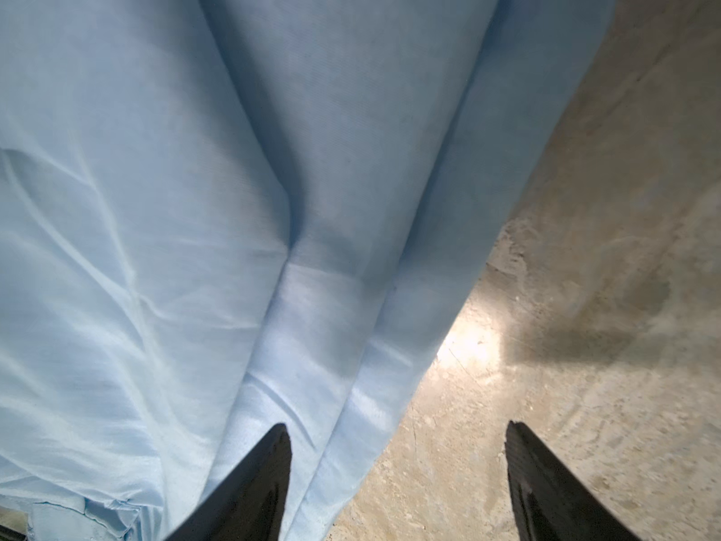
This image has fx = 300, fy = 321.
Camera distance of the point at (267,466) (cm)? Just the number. 8.1
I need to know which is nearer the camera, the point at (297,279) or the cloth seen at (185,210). cloth seen at (185,210)
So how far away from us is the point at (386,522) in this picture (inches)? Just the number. 6.5
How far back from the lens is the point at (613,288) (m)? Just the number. 0.084
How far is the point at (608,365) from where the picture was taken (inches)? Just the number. 3.6
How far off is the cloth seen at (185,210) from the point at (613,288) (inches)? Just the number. 4.9
